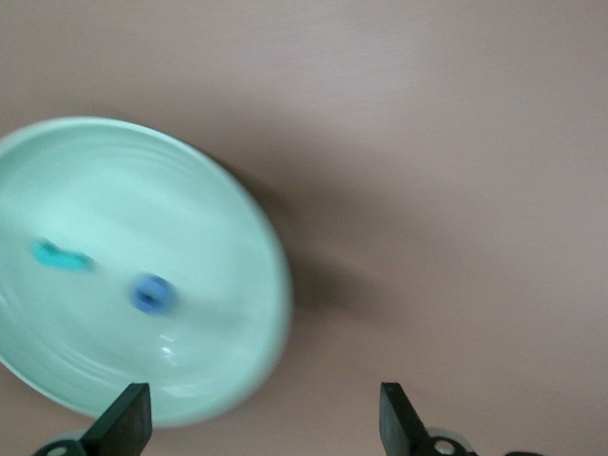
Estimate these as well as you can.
The lateral and vertical move bringing the gripper in line with the green plate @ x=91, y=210 is 10.9cm to the left and 7.6cm up.
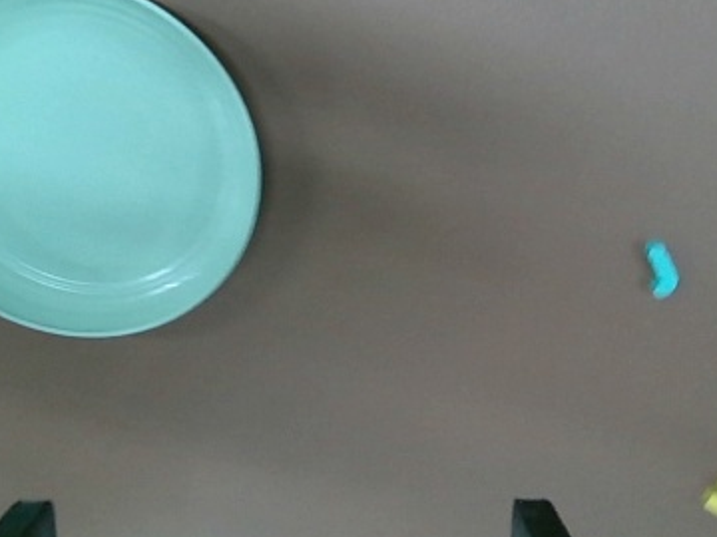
The lateral and vertical move bringing the gripper in line with the green plate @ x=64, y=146 is 13.5cm to the left and 8.3cm up.
